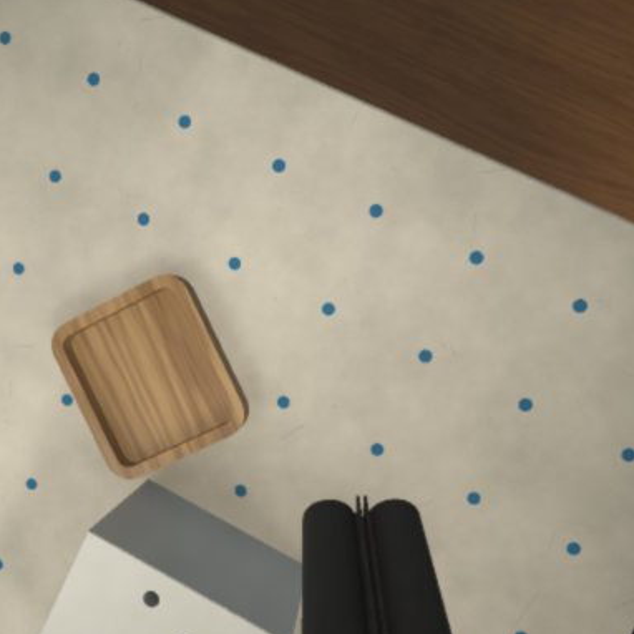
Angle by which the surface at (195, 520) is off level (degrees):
90°
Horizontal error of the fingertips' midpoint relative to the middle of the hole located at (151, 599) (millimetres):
126 millimeters
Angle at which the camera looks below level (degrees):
84°
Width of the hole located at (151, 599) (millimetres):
8 millimeters
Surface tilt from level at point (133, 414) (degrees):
0°
